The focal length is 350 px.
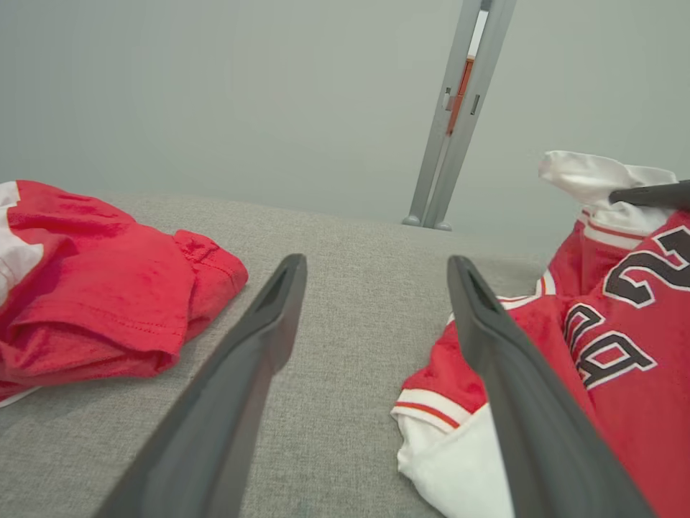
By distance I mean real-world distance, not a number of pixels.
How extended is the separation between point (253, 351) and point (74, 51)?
30.81 inches

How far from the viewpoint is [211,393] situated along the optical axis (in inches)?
2.54

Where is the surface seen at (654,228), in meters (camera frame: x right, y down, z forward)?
(0.218, -0.021, 0.230)

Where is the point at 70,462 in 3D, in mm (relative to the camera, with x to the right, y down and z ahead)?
(-132, 98, 173)

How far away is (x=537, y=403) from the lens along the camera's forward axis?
6.1 centimetres

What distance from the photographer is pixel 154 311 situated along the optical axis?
8.24 inches

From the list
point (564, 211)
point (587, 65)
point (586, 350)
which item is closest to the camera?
point (586, 350)

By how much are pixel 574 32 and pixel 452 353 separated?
2.061ft

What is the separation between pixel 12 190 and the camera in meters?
0.300

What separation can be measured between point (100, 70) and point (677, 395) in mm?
848

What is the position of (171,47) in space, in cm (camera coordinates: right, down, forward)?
(-29.3, -35.9, 59.2)

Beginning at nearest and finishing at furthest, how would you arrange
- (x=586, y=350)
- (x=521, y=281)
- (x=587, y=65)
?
(x=586, y=350)
(x=521, y=281)
(x=587, y=65)

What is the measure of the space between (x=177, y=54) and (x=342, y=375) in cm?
62.9

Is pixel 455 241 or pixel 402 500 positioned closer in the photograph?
pixel 402 500

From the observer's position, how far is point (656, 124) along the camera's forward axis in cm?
61.3

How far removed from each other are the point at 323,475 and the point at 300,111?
603 millimetres

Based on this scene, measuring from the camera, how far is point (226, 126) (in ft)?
2.175

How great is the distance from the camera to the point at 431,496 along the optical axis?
175 millimetres

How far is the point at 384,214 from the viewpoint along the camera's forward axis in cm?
75.0

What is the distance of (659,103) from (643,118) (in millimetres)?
35

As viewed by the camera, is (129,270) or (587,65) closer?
(129,270)

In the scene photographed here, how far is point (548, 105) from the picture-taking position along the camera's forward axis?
1.998 feet

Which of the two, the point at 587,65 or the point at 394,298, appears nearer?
the point at 394,298
